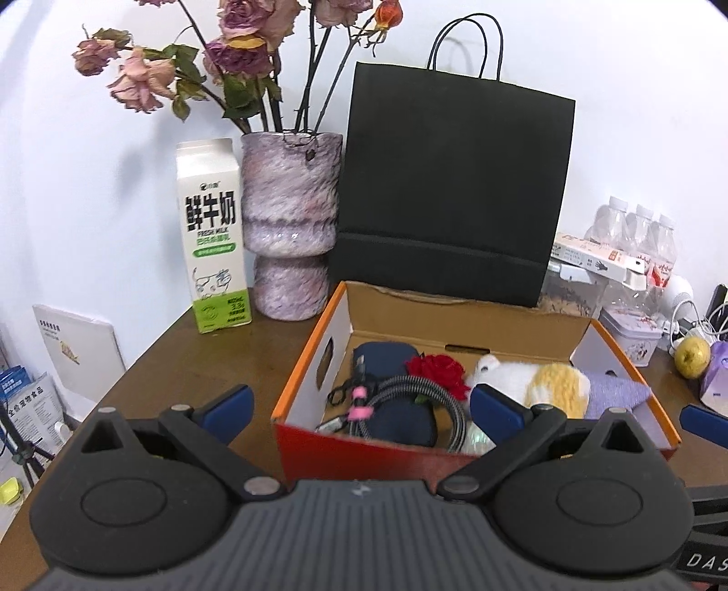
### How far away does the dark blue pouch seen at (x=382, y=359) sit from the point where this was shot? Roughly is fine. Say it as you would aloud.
Thirteen inches

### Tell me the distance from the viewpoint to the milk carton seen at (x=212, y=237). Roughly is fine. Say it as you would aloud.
Fourteen inches

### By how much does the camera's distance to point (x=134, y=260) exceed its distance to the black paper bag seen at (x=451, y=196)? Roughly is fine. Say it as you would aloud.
Eight inches

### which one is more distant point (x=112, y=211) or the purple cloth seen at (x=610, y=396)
Point (x=112, y=211)

